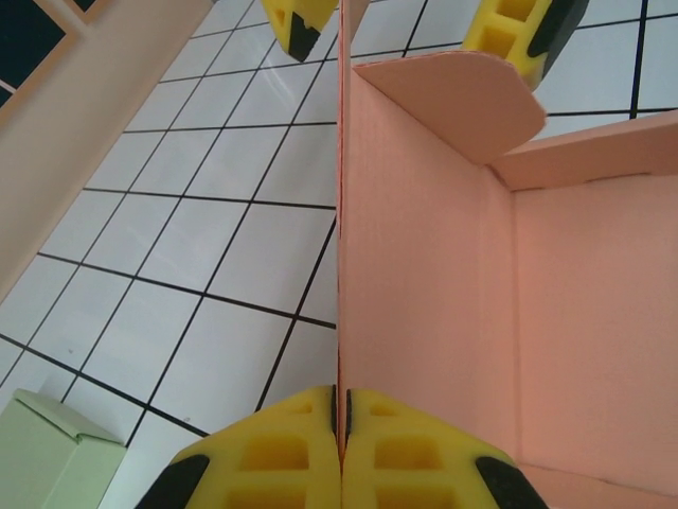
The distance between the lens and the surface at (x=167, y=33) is twenty-six inches.
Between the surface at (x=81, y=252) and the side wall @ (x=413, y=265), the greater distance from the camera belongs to the surface at (x=81, y=252).
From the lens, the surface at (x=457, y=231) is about six inches away.
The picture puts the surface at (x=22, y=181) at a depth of twenty-one inches.
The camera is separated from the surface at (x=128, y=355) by fourteen inches.
